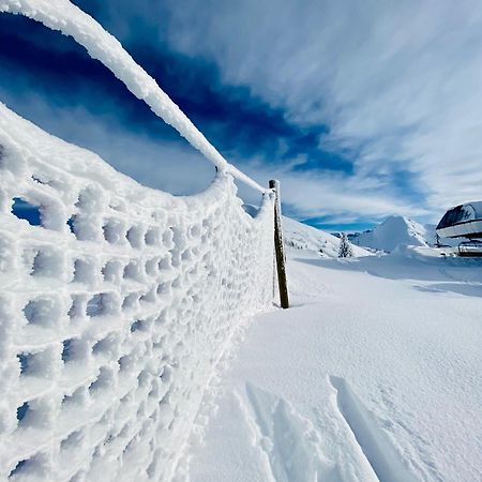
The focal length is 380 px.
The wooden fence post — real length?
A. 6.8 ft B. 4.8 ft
B.

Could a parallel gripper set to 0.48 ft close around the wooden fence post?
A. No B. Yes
B.

